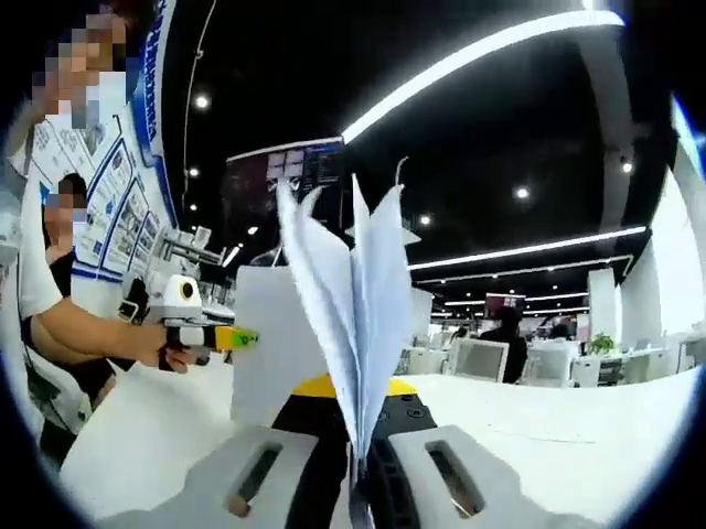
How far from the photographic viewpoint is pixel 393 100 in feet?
4.789

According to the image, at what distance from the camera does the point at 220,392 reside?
318mm

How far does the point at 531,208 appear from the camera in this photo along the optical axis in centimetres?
277.7

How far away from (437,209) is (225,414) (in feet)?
12.000

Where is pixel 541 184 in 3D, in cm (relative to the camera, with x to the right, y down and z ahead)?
(259.6, -115.0, 227.4)

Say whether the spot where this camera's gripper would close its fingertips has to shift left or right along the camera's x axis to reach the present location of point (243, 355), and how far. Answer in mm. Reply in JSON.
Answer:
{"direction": "left", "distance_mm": 144}

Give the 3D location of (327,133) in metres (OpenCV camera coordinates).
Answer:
(-0.302, -1.543, 2.351)

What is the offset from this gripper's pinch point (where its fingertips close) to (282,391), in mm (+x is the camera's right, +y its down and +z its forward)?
(-92, 88, 104)

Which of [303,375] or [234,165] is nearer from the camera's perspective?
[303,375]

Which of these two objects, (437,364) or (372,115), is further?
(437,364)

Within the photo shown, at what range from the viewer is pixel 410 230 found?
348.8 cm

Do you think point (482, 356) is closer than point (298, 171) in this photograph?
No

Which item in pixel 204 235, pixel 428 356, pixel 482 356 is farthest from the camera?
pixel 204 235

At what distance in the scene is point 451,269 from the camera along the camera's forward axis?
5.414 metres

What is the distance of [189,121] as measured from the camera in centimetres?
206.6

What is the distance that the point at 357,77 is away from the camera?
1611mm

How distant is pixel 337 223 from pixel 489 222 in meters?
3.500

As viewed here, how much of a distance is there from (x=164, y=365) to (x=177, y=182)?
4.622m

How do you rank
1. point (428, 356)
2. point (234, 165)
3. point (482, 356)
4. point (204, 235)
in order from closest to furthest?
1. point (234, 165)
2. point (482, 356)
3. point (428, 356)
4. point (204, 235)

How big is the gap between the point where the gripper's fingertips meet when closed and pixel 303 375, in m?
0.143

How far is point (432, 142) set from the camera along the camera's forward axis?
7.422 feet

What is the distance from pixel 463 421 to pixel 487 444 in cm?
12.9

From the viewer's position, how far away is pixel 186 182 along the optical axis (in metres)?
3.336

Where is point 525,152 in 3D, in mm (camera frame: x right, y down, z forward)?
(2045, -1367, 1936)

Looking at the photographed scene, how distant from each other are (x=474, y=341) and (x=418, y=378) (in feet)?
3.262

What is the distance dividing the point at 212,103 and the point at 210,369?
9.758 ft

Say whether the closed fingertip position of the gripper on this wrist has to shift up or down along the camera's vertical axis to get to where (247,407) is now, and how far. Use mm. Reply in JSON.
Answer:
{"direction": "down", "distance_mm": 117}
